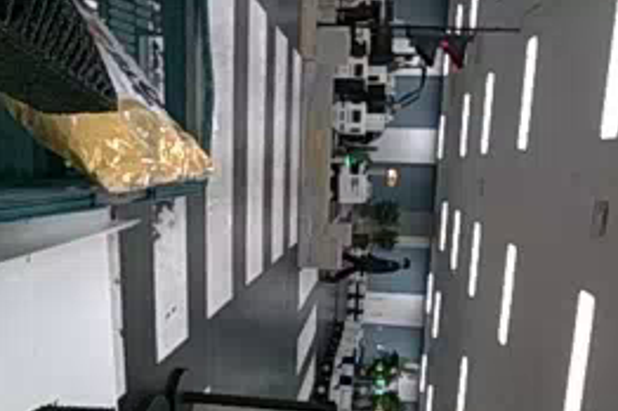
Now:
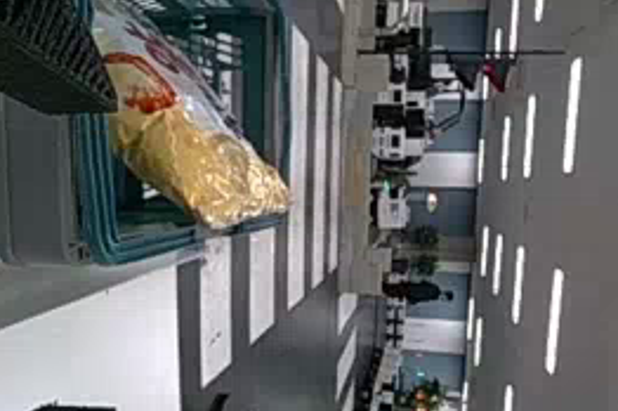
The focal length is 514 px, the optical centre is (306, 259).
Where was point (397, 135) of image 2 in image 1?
[358, 110]
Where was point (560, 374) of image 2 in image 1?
[511, 345]
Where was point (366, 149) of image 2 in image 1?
[327, 124]
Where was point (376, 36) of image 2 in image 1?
[336, 8]
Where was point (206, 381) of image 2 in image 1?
[162, 355]
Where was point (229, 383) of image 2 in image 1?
[187, 357]
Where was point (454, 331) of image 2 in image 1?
[414, 305]
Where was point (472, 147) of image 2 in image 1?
[433, 123]
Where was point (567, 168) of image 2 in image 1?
[521, 145]
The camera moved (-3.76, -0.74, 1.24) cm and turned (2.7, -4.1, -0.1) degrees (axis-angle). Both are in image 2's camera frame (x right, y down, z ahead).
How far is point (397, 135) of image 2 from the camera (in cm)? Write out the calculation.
Same point in image 1: (358, 110)
Lens distortion: small
With the camera's turn undone = (358, 110) rotated by (-2.7, 4.1, 0.1) degrees = (395, 135)
Shift in x = 395 - 397 = -2 px, too small to triangulate
Depth by eye ≈ 887.0 cm
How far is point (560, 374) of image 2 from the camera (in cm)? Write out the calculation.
Same point in image 1: (511, 345)
Lens distortion: small
With the camera's turn undone = (511, 345) rotated by (-2.7, 4.1, 0.1) degrees = (557, 374)
Shift in x = 557 - 560 = -3 px, too small to triangulate
Depth by eye ≈ 577.5 cm
